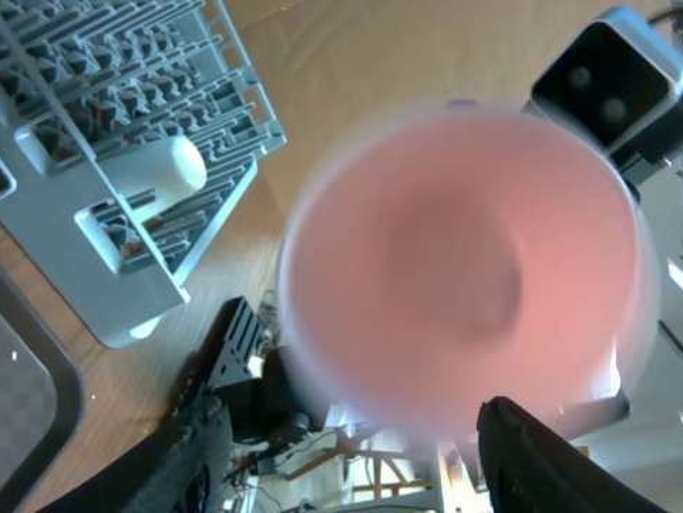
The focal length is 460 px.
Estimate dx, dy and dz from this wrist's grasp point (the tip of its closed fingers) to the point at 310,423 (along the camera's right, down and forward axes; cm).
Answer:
(-3.3, 13.9, 38.2)

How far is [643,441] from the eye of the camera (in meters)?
4.289

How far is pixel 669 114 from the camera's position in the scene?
0.166 meters

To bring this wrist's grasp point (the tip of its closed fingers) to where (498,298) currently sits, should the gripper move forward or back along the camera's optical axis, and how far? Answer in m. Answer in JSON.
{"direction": "forward", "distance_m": 0.042}

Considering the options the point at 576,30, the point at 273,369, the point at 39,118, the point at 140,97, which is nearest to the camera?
the point at 39,118

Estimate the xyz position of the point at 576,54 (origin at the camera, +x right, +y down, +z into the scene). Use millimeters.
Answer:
(90, -77, 173)

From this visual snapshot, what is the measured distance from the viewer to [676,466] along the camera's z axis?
4.369 meters

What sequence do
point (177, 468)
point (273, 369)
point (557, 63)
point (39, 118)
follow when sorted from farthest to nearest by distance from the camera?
point (273, 369) → point (39, 118) → point (557, 63) → point (177, 468)

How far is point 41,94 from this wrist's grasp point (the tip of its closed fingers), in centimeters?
34.8

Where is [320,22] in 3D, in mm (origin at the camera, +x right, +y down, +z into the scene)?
(-35, -407, 801)

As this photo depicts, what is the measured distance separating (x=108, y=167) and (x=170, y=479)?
1.486 feet

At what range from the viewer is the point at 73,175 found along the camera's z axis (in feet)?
1.171

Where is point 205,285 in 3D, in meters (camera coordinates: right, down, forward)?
(-0.182, 0.039, 0.627)

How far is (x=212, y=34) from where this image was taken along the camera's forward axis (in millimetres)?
747

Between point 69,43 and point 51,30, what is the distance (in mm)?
97

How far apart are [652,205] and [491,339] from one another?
4219 mm

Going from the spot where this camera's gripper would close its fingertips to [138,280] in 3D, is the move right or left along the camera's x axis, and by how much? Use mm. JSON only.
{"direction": "left", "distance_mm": 175}

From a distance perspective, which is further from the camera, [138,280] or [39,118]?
[138,280]

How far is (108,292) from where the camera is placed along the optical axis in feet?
1.322

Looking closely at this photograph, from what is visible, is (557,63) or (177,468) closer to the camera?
(177,468)

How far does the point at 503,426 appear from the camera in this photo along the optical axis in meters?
0.083

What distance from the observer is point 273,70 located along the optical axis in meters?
0.850

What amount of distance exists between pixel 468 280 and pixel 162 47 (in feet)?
2.091

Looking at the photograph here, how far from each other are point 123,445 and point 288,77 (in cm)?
67.1

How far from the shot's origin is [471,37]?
0.786 m

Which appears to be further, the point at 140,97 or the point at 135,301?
the point at 140,97

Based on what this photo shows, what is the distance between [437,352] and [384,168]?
0.057 metres
